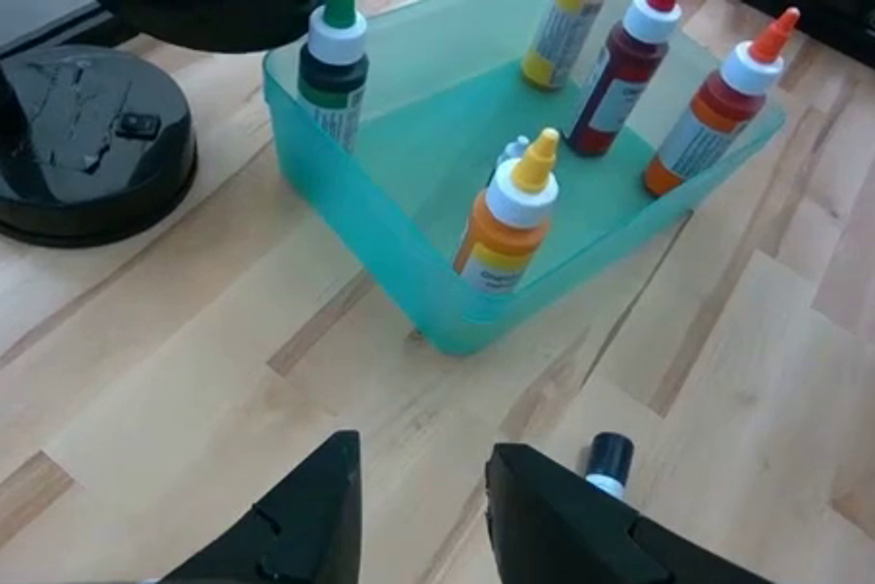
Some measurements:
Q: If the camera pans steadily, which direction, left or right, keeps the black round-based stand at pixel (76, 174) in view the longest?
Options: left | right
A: left
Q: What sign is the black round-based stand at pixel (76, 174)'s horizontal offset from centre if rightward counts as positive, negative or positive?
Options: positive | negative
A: negative
